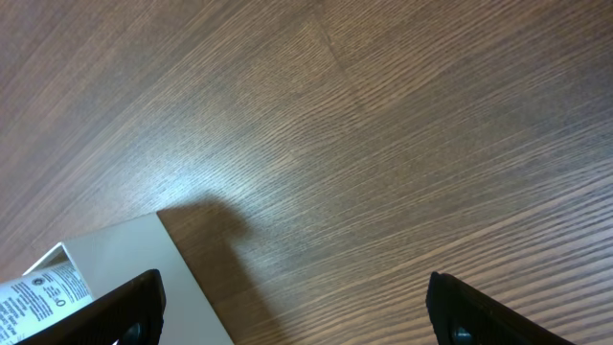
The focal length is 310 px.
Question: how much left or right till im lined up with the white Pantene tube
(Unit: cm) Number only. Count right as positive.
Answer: -20.4

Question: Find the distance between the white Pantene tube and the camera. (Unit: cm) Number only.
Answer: 24.0

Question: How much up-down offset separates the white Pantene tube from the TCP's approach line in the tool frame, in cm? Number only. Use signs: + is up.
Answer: -11.8

